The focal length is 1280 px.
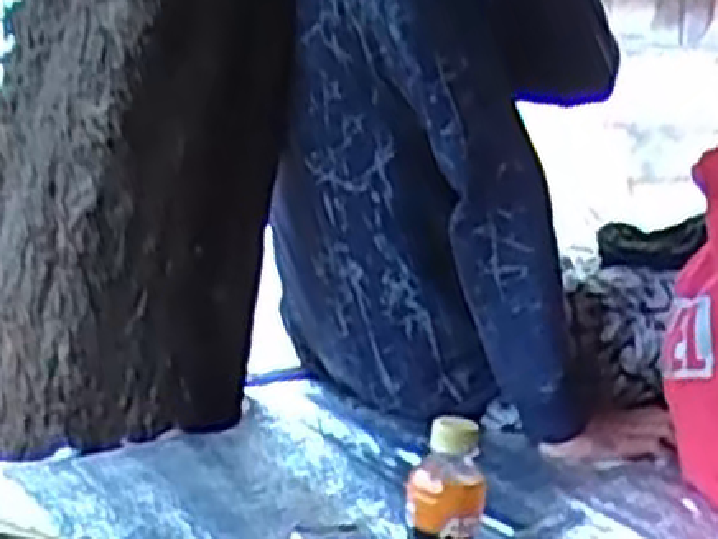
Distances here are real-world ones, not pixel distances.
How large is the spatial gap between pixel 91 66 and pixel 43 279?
0.202 meters

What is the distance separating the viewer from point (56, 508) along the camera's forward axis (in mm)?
1051

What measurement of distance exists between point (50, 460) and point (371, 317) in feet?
1.205

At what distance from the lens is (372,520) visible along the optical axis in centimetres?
103.3

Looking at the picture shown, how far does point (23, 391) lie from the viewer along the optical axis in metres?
1.190

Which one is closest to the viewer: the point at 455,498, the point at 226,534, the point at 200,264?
the point at 455,498

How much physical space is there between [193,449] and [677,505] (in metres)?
0.445

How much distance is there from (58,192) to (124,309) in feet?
0.415

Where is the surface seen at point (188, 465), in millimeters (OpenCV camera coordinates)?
(-149, 171, 1128)

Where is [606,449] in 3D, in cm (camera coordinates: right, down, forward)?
(25.3, 18.3, 130.4)

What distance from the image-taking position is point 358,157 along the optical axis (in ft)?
4.083

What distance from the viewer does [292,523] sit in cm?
103.6

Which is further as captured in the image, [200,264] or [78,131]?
[200,264]

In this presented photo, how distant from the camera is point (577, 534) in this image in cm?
108.1

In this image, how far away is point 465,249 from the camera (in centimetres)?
123.2

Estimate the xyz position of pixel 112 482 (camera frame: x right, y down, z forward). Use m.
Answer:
(-0.211, 0.182, 1.108)

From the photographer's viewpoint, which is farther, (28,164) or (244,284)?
(244,284)

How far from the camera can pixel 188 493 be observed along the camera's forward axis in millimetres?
1074

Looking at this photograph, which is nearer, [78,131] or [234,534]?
[234,534]

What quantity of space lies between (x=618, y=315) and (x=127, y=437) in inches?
21.04

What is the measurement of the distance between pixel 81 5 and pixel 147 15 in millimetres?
57

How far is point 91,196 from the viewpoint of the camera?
1.149 metres

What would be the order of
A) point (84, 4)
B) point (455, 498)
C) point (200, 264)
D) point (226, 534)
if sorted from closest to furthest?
point (455, 498) → point (226, 534) → point (84, 4) → point (200, 264)
